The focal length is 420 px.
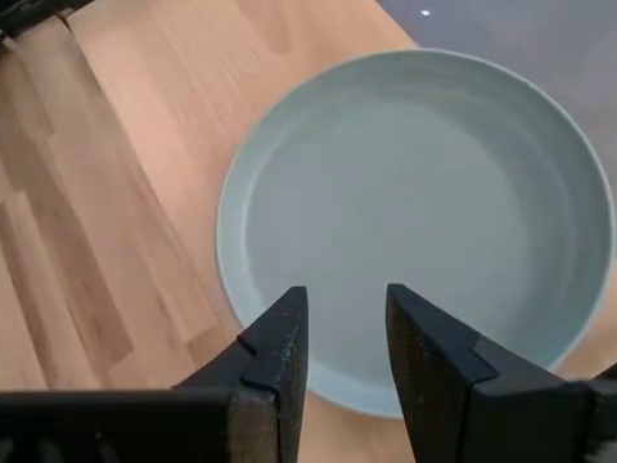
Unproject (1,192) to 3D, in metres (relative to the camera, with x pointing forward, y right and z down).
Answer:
(0.463, -0.343, -0.044)

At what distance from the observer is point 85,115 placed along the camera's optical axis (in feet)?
1.583

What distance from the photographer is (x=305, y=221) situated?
0.753ft

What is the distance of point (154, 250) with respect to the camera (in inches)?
16.37

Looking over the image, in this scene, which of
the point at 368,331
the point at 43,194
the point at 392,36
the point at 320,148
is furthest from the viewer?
the point at 43,194

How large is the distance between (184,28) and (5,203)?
30.9cm

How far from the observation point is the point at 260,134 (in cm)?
23.4

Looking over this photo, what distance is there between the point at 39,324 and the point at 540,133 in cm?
45.3

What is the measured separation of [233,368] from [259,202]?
0.175m

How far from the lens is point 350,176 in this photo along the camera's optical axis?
0.765 ft

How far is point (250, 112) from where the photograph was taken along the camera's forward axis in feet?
0.902

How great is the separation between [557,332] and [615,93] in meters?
1.349

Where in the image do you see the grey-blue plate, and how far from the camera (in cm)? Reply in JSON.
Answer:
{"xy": [417, 220], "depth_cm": 22.2}

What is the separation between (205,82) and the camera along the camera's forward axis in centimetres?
28.8

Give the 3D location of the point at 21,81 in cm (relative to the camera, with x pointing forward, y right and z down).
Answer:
(51.3, -35.7, -18.6)

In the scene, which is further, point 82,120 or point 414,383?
point 82,120

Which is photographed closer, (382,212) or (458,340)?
(458,340)

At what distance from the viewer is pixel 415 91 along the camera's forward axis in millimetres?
236
